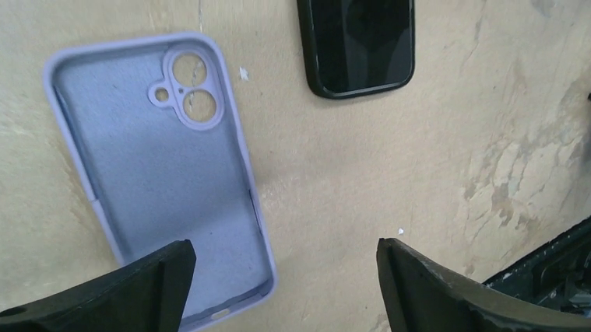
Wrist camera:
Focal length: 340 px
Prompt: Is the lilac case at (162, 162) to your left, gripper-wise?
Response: yep

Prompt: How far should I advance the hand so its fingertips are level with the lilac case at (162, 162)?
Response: 43 millimeters

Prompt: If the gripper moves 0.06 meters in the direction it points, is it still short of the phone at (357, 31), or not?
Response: yep

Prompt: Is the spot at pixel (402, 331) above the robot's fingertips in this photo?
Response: nope

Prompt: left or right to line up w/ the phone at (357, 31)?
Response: right

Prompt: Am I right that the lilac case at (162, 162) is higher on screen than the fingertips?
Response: yep

